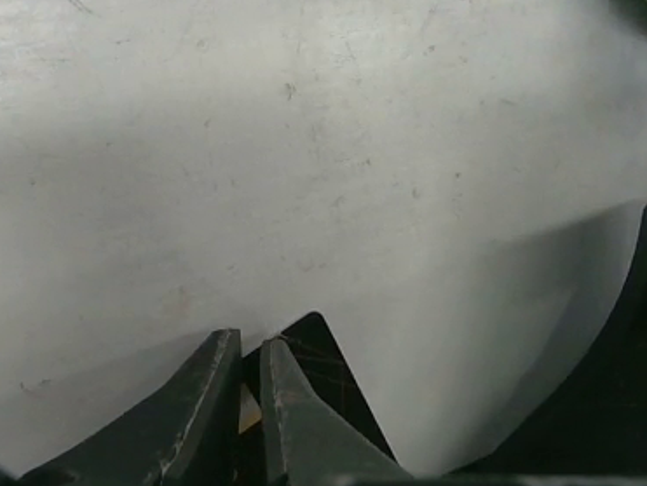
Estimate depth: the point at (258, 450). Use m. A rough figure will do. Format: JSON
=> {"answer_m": 0.16}
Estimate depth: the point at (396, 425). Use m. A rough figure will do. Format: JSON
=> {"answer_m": 0.18}
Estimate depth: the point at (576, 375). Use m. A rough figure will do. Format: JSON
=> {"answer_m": 0.19}
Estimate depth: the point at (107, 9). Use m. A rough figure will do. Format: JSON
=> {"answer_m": 0.13}
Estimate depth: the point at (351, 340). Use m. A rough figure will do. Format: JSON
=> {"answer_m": 0.17}
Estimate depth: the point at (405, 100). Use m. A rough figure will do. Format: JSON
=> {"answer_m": 0.16}
